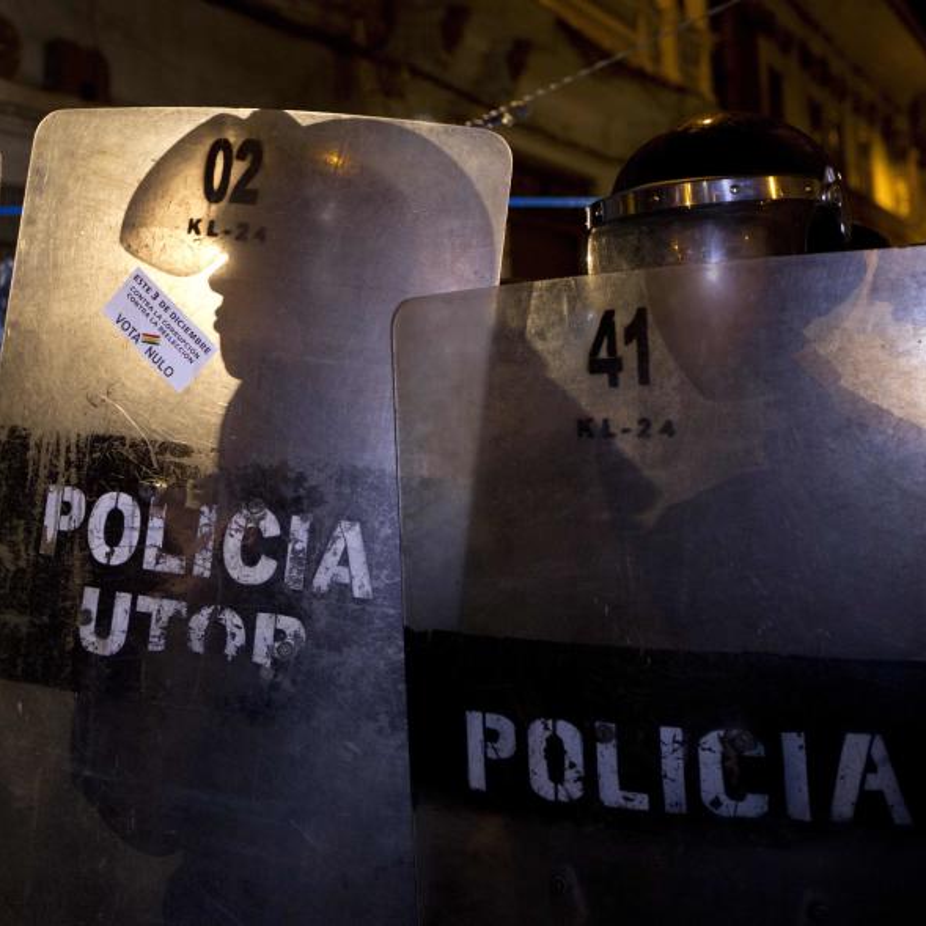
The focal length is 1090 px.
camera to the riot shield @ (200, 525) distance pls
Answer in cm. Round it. 115
